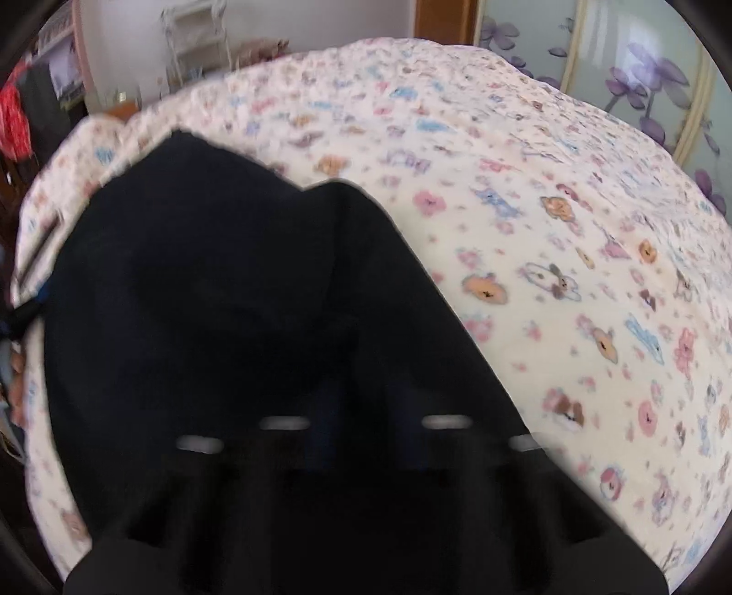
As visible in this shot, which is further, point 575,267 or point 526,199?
point 526,199

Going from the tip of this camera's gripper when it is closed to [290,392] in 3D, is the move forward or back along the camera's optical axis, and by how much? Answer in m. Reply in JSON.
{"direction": "back", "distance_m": 0.028}

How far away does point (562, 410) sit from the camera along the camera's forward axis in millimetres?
106

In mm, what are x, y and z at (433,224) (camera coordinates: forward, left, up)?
(180, -44, 49)

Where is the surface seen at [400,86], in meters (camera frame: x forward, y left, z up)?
(0.341, -0.052, 0.324)

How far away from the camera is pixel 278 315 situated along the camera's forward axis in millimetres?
119

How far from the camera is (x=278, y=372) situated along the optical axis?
10.5 cm

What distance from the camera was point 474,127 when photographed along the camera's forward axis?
0.887 feet

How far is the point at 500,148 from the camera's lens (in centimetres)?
24.6

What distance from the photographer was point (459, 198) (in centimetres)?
19.6

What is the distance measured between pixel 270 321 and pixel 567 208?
0.25 m

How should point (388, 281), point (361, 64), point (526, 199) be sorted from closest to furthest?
point (388, 281) → point (526, 199) → point (361, 64)

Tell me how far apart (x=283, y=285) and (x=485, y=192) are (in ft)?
0.57

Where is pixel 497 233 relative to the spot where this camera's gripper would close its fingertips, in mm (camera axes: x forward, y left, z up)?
(45, -87, 80)

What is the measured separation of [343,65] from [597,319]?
0.55 metres

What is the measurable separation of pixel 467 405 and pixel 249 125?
0.37m

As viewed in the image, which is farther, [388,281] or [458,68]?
[458,68]

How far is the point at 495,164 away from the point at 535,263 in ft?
0.41

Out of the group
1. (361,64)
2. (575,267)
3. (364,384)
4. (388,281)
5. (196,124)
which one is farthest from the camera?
(361,64)

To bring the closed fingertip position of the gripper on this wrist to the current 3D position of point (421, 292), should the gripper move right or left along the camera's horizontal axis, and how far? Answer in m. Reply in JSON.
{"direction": "right", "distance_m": 0.024}

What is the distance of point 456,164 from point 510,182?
5.0 centimetres

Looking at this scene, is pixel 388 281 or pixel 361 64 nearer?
pixel 388 281

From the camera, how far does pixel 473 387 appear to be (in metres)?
0.10

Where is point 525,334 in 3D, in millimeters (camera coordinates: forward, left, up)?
(131, -84, -19)

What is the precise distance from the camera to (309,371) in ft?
0.35

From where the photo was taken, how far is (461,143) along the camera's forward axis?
0.25 m

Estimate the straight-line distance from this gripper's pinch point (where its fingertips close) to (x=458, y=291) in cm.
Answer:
6.5
